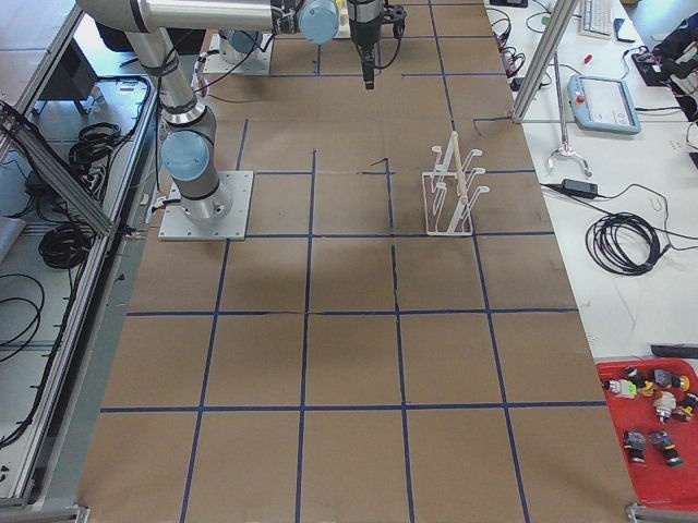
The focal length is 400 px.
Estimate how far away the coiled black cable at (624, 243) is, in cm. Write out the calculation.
Edge pixels: (587, 243), (660, 243)
True size ≈ 21.2 cm
Apparent size = 660 - 587 = 73 px
Depth = focal length × true size / apparent size = 400 × 21.2 / 73 = 116.2 cm
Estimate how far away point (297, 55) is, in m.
1.604
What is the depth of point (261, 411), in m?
0.941
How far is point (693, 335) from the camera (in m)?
1.096
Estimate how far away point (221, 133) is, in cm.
138.8
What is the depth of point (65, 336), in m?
1.716
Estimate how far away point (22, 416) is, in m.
1.555
